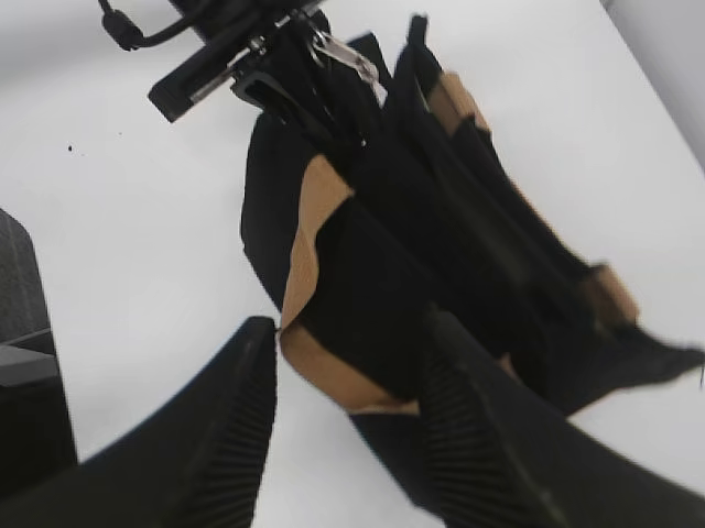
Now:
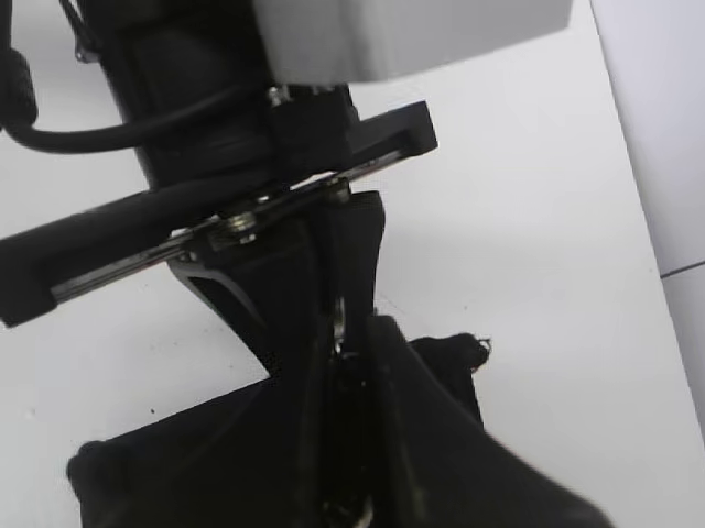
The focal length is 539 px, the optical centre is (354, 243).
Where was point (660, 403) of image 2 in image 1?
[629, 114]
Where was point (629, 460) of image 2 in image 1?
[612, 158]
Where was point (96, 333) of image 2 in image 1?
[220, 175]
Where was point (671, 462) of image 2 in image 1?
[647, 152]
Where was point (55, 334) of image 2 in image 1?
[196, 182]
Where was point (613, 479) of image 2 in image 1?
[601, 173]
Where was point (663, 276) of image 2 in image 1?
[619, 26]
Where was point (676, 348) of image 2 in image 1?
[636, 72]
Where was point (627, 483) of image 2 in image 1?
[613, 174]
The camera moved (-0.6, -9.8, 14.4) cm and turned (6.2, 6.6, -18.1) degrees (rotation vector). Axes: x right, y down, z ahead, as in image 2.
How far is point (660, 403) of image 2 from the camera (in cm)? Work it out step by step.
Match in image 1: (629, 114)
Lens distortion: small
Corrected for the turn = (629, 114) rotated by (-6.2, -6.6, 18.1) degrees = (569, 255)
Shift in y = 255 - 403 = -148 px
Pixels from centre = 255 - 243 = 12 px
Depth = (focal length * move down - pixels from centre * move ahead) / shift = (539 * (-9.8) - 12 * 14.4) / (-148) = (-5282.2 - 172.8) / (-148) = -5455 / (-148) = 36.9 cm
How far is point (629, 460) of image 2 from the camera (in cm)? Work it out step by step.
Match in image 1: (612, 158)
Lens distortion: small
Corrected for the turn = (612, 158) rotated by (-6.2, -6.6, 18.1) degrees = (543, 289)
Shift in y = 289 - 460 = -171 px
Pixels from centre = 289 - 243 = 46 px
Depth = (focal length * move down - pixels from centre * move ahead) / shift = (539 * (-9.8) - 46 * 14.4) / (-171) = (-5282.2 - 662.4) / (-171) = -5944.6 / (-171) = 34.8 cm
